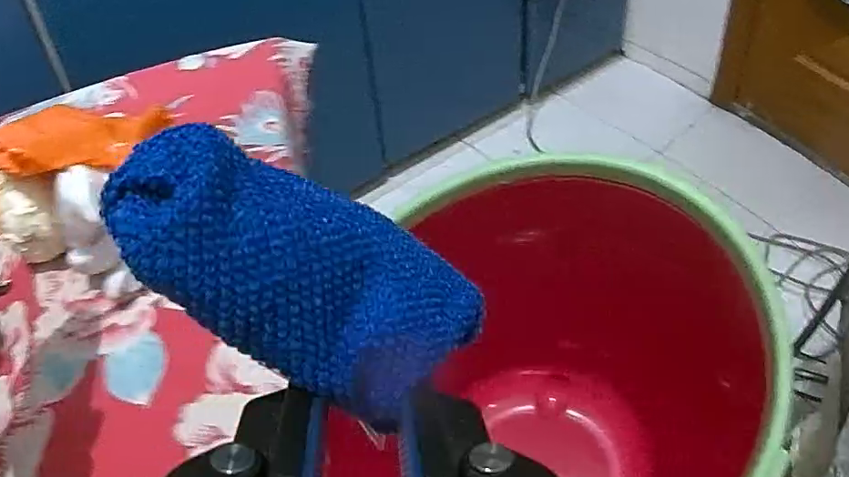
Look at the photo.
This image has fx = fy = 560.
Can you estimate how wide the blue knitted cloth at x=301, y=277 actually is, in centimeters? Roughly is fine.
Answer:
3 centimeters
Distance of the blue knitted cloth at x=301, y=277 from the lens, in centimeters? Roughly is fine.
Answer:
9 centimeters
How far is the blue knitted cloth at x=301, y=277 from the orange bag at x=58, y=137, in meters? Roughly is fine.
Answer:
0.23 meters
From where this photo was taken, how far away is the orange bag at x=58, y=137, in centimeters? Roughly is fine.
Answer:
26 centimeters
